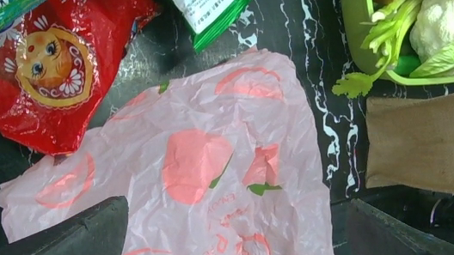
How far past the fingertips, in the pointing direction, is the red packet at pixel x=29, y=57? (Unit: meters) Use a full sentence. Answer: The forward offset of the red packet at pixel x=29, y=57 from the gripper's fingertips along the gripper's axis is 0.188 meters.
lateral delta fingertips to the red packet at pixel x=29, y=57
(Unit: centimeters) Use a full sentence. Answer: To line the gripper up with the red packet at pixel x=29, y=57, it needs to move 17.8 centimeters left.
